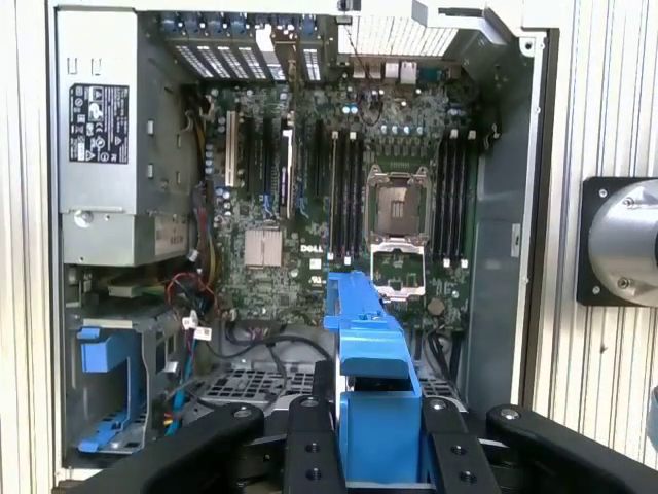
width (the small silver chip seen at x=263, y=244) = 1.8 in
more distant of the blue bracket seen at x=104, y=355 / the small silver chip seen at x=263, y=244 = the small silver chip
